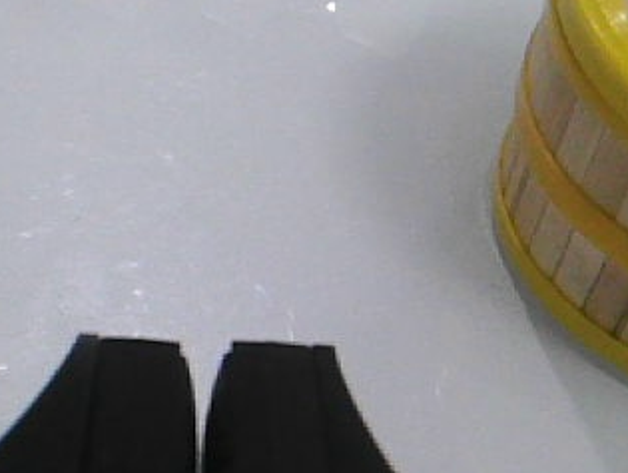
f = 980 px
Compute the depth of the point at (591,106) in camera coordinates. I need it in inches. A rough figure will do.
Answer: 15 inches.
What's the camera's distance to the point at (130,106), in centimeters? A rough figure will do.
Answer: 52 centimeters.
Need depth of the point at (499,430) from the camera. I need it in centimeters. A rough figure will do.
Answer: 41 centimeters.
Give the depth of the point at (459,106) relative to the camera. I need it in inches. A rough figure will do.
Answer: 21 inches.
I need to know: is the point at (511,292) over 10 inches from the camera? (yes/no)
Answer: Yes.
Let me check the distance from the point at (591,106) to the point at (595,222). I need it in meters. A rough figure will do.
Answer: 0.05 meters.
